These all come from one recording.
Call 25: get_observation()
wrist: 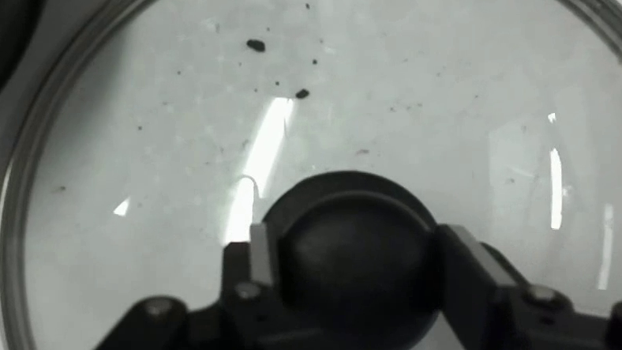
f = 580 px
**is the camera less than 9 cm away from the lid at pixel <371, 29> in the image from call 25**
No

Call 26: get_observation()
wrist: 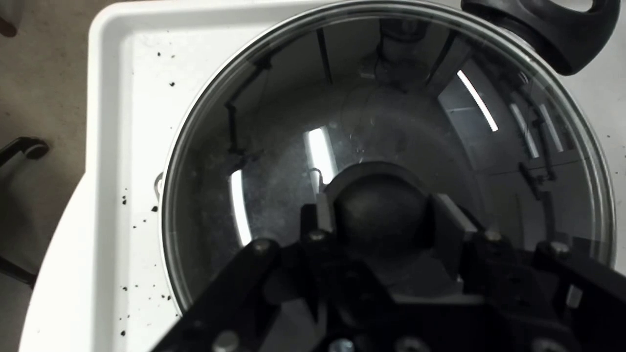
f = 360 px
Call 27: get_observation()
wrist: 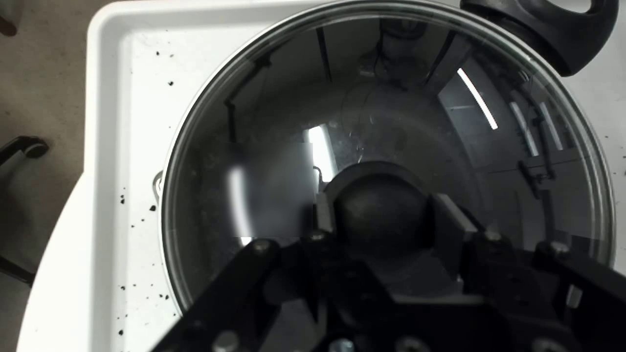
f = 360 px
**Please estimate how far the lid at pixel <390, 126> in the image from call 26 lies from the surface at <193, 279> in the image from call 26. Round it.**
Just about 14 cm.

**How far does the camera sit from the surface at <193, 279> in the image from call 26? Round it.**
Around 21 cm.

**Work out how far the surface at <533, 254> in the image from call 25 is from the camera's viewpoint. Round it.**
That's 21 cm.

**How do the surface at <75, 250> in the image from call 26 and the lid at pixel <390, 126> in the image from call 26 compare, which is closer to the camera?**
The lid at pixel <390, 126> in the image from call 26.

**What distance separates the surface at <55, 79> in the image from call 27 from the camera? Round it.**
Somewhere near 109 cm.

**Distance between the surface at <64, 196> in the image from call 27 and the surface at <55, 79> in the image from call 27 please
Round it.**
I get 36 cm.

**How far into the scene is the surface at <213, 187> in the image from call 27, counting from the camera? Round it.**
I'd estimate 22 cm.

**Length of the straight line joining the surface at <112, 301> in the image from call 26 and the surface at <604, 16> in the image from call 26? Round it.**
Around 42 cm, point to point.

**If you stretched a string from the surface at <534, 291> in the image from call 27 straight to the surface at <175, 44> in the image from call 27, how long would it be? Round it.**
approx 34 cm

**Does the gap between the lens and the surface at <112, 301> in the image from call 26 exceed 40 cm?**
No

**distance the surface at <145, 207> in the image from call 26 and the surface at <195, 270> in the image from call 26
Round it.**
Best guess: 15 cm.

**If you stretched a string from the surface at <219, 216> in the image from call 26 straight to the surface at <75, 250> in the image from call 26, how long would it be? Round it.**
Somewhere around 22 cm.

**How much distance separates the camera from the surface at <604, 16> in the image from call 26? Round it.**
Somewhere near 20 cm.

